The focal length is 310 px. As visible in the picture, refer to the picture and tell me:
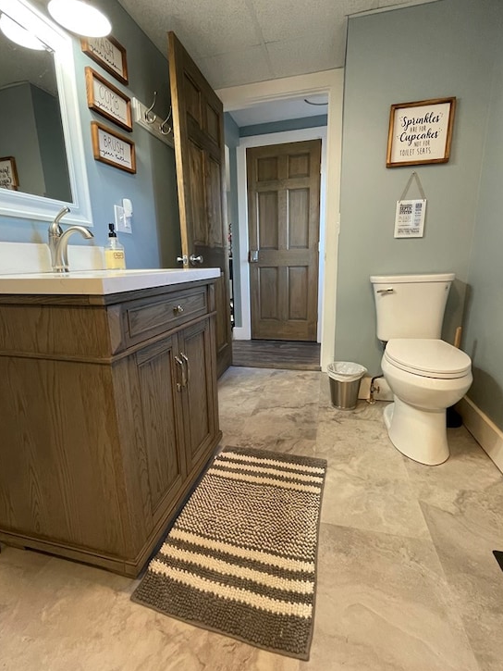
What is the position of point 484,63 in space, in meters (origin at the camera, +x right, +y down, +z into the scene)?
(1.19, -1.39, 1.63)

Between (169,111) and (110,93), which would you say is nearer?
(110,93)

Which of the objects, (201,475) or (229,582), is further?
(201,475)

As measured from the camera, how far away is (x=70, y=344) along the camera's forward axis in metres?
0.73

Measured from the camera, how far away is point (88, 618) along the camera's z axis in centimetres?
81

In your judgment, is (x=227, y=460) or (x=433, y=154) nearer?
(x=227, y=460)

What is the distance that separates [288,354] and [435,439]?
1763 millimetres

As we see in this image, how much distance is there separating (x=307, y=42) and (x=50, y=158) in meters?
1.73

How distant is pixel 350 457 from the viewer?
4.88 feet

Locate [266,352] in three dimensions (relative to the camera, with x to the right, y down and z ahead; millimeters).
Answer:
(155, 171, 3219)

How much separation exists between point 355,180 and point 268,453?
5.34 ft

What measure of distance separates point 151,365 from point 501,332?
60.8 inches

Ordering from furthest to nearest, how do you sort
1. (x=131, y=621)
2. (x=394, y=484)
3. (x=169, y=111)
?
1. (x=169, y=111)
2. (x=394, y=484)
3. (x=131, y=621)

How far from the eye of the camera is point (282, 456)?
1.49 meters

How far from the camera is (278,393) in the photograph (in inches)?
87.4

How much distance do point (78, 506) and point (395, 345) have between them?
146cm

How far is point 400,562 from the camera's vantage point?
3.18 feet

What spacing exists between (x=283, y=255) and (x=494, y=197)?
2.03 m

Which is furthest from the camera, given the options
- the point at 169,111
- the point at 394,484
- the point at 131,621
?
the point at 169,111

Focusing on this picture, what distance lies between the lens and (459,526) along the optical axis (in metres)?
1.10

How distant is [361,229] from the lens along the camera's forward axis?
6.32ft

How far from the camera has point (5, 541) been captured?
3.24ft

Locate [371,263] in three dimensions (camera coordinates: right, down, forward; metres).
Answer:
(0.74, -0.44, 1.95)
